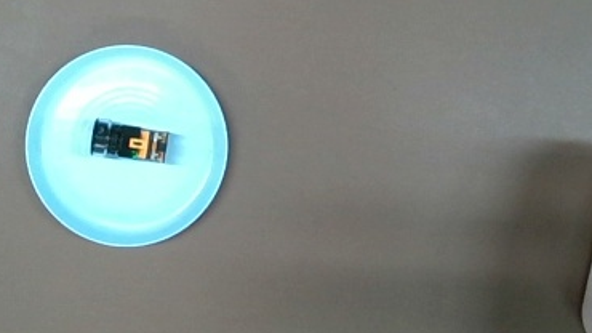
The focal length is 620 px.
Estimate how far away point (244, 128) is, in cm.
59.2
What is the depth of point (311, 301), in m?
0.596
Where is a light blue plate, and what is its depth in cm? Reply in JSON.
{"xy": [122, 202], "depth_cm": 58.3}
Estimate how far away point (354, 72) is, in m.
0.594
